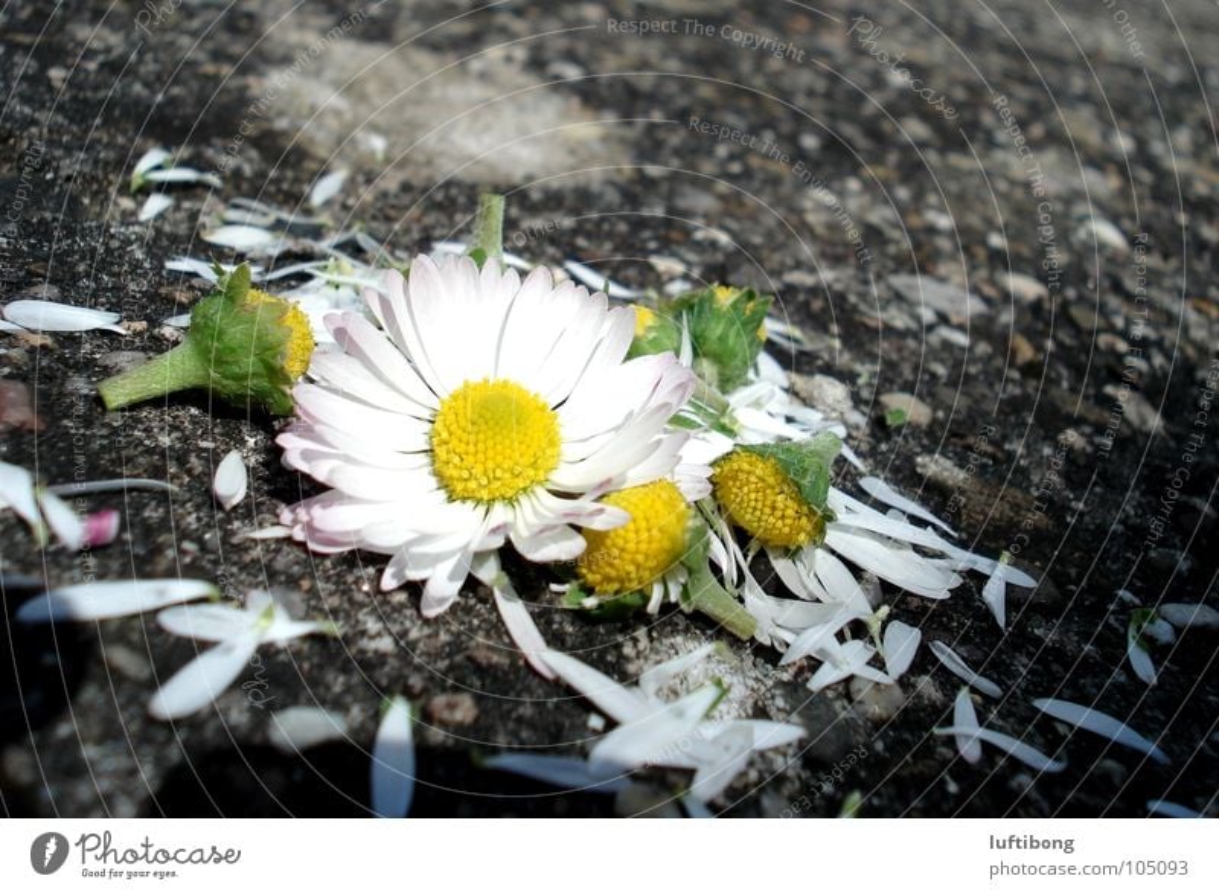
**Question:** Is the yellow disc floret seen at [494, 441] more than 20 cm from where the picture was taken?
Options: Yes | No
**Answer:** No

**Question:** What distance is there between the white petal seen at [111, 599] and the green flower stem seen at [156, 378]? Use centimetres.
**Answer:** 1.5 cm

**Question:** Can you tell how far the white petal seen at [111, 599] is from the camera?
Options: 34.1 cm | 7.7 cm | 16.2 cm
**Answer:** 7.7 cm

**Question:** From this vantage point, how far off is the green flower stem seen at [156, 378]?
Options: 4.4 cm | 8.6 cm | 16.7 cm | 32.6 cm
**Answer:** 8.6 cm

